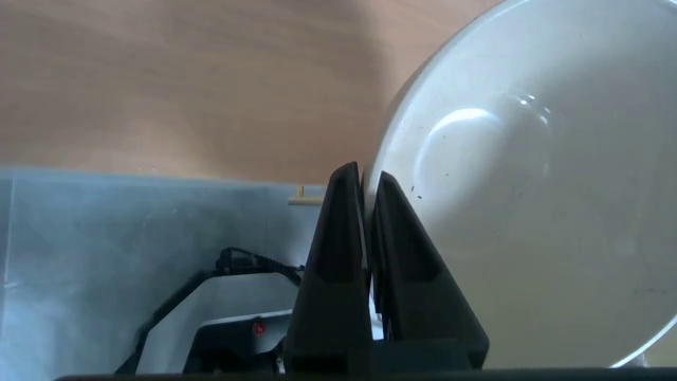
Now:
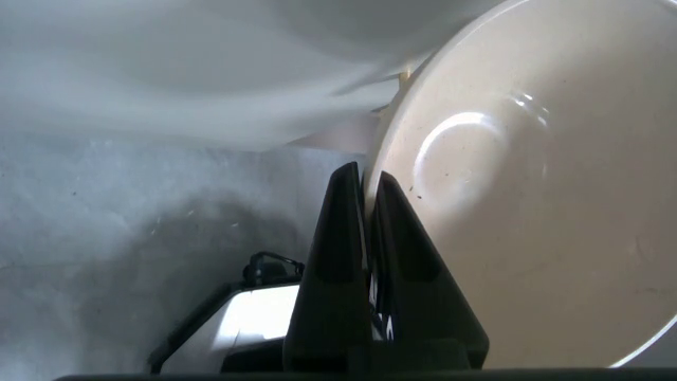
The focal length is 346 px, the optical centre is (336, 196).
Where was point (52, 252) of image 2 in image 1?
[59, 244]
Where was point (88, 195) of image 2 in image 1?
[89, 198]
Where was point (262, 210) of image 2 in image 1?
[234, 211]
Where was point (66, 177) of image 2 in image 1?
[71, 184]
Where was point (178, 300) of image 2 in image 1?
[162, 284]
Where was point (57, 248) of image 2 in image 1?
[64, 240]
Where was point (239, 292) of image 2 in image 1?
[211, 278]
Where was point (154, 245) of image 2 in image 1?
[143, 239]
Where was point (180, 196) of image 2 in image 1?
[164, 199]
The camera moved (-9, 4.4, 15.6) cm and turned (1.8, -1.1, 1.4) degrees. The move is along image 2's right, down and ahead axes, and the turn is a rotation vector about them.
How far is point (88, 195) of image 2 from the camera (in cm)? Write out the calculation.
In image 1: (89, 198)
Lens distortion: small
Without the rotation = (89, 198) rotated by (-1.8, 1.1, -1.4) degrees = (99, 215)
Disparity in y = 215 − 195 = 20 px
Pixels from centre = 215 − 196 = 19 px
Depth = (focal length × move down − pixels from centre × move ahead) ÷ disparity = (346 × 4.4 − 19 × 15.6) ÷ 20 = (1522.4 − 296.4) ÷ 20 = 1226 ÷ 20 = 61.3 cm
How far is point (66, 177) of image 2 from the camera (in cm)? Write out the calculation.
In image 1: (71, 184)
Lens distortion: small
Without the rotation = (71, 184) rotated by (-1.8, 1.1, -1.4) degrees = (81, 201)
Disparity in y = 201 − 177 = 24 px
Pixels from centre = 201 − 196 = 5 px
Depth = (focal length × move down − pixels from centre × move ahead) ÷ disparity = (346 × 4.4 − 5 × 15.6) ÷ 24 = (1522.4 − 78) ÷ 24 = 1444.4 ÷ 24 = 60.2 cm
